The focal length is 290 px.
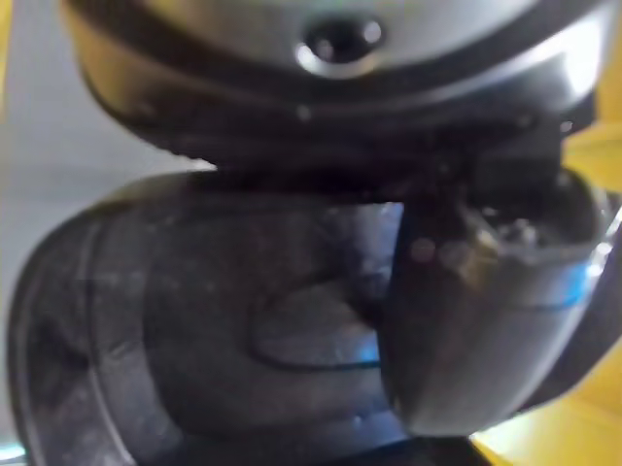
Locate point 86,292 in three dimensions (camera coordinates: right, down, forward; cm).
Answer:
(-4.5, 0.8, 5.5)

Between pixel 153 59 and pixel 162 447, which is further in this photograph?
pixel 162 447

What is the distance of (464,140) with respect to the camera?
0.160 feet

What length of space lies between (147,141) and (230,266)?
0.091 feet

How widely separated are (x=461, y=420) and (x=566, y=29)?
0.232 feet

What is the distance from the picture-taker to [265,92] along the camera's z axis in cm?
4.4

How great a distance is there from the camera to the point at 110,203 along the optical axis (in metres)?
0.055

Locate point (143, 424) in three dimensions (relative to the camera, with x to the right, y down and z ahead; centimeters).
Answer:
(-3.8, 3.7, 6.1)

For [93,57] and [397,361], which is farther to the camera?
[397,361]

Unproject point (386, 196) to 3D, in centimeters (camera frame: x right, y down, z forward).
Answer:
(1.3, -1.1, 6.0)

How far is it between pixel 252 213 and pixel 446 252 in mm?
38

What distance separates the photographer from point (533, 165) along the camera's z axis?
0.047 metres

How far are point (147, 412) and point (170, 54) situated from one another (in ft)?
0.221

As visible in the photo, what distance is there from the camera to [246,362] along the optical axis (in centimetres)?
6.3

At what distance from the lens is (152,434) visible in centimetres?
6.1

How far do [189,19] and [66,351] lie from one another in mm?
59

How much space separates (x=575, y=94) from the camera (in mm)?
45

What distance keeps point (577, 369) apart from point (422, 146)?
0.378ft

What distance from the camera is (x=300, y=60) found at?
42 millimetres

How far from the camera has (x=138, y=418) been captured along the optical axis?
0.060 metres

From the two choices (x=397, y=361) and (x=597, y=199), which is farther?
(x=397, y=361)
